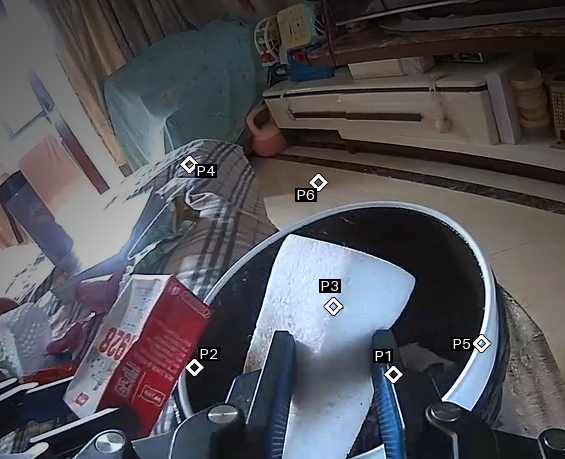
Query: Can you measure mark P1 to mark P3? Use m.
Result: 0.027 meters
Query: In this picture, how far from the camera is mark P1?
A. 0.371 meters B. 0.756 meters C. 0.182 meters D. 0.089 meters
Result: D.
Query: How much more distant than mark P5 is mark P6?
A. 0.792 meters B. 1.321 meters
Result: B.
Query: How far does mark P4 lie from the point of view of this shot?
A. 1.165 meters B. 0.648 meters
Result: B.
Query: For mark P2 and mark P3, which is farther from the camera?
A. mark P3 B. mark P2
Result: B.
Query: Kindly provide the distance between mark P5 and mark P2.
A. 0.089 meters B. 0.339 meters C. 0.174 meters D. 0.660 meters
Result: C.
